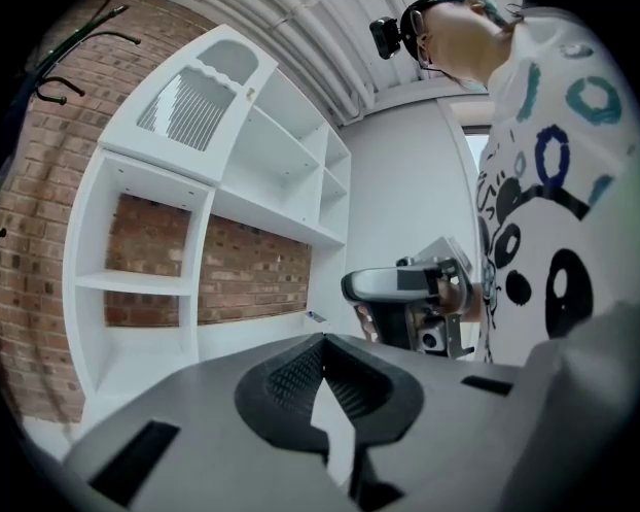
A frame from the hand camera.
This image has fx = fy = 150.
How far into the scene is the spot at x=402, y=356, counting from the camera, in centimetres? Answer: That's 6.3 centimetres.
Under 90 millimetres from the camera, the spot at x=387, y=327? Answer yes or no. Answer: no
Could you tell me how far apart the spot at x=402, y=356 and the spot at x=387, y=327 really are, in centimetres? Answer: Approximately 10.4 centimetres.
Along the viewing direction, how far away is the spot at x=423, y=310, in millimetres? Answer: 160 millimetres or so.
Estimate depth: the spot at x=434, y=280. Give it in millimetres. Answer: Close to 146 millimetres.
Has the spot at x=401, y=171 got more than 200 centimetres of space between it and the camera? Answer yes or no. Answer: no
